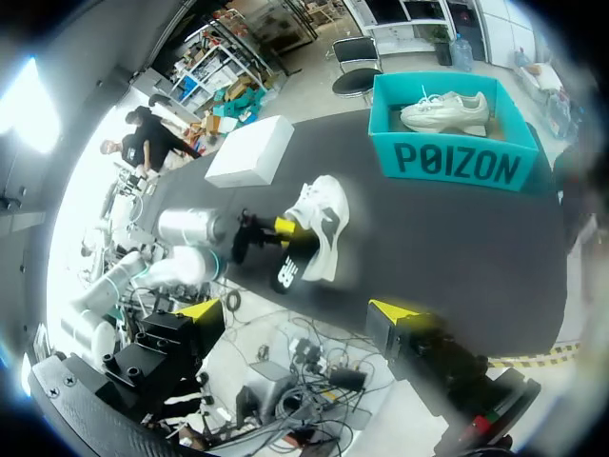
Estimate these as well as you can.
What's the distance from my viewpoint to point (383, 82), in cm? approx. 44cm
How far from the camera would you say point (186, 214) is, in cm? approx. 46cm
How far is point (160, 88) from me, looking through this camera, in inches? approx. 118in
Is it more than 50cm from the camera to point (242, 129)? yes
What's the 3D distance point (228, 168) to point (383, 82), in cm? approx. 65cm
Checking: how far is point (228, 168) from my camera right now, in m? approx. 0.75m
